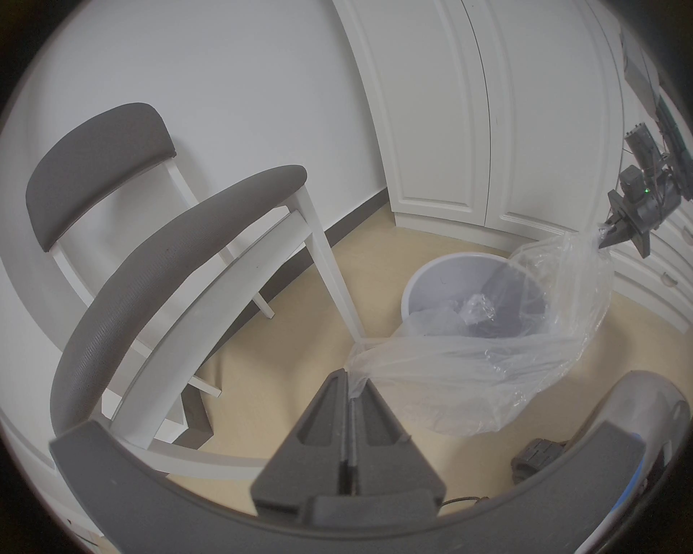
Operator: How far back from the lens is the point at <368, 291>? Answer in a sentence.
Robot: Along the camera's viewing axis, the point at <368, 291> is 24.7 inches out.
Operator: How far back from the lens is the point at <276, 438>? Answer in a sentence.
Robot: Along the camera's viewing axis, the point at <276, 438> is 13.8 inches out.
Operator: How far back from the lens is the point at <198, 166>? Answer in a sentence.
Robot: Along the camera's viewing axis, the point at <198, 166> is 16.1 inches out.
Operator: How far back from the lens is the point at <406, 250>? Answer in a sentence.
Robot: Along the camera's viewing axis, the point at <406, 250> is 28.5 inches out.
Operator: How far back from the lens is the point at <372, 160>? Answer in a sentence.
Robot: Along the camera's viewing axis, the point at <372, 160> is 36.0 inches out.
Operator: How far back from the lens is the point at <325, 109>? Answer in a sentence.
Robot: Along the camera's viewing axis, the point at <325, 109> is 24.5 inches out.
